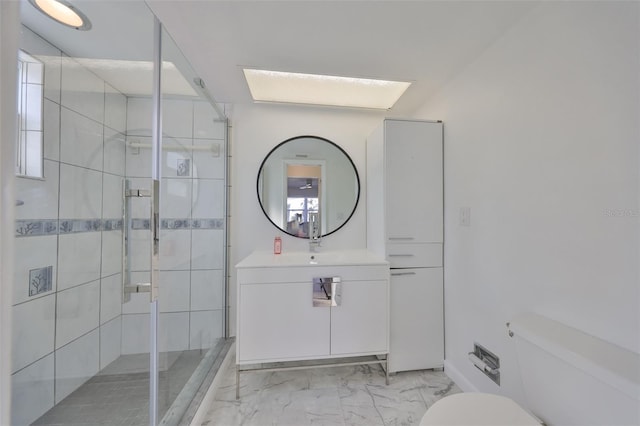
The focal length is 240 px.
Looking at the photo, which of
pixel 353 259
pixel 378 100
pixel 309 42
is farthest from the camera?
pixel 378 100

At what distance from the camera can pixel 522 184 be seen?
1.15 metres

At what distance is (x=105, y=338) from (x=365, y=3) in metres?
2.30

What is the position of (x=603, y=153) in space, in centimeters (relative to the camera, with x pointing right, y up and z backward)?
(99, 21, -85)

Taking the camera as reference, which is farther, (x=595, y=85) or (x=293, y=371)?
(x=293, y=371)

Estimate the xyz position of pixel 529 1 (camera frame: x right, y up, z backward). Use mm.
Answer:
(908, 916, -1048)

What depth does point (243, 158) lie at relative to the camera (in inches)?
80.2

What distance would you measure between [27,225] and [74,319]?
604 mm

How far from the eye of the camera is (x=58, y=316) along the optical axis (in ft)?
4.10

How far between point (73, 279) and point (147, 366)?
2.04 ft

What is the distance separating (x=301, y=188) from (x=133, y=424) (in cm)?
171

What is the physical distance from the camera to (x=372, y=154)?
1.94 m

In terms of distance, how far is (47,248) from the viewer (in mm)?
1159

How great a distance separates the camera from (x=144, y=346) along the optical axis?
1418 mm

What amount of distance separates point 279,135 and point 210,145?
0.56m

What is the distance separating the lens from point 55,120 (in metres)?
1.20

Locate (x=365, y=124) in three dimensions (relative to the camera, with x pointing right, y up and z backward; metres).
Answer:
(0.41, 0.79, -2.16)

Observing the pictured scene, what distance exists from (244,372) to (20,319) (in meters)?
1.19

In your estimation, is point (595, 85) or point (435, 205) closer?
point (595, 85)

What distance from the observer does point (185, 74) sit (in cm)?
148

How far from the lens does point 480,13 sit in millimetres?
1107

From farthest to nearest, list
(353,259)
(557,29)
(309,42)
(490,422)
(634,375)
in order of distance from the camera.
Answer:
(353,259)
(309,42)
(557,29)
(490,422)
(634,375)

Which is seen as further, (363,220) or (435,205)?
(363,220)
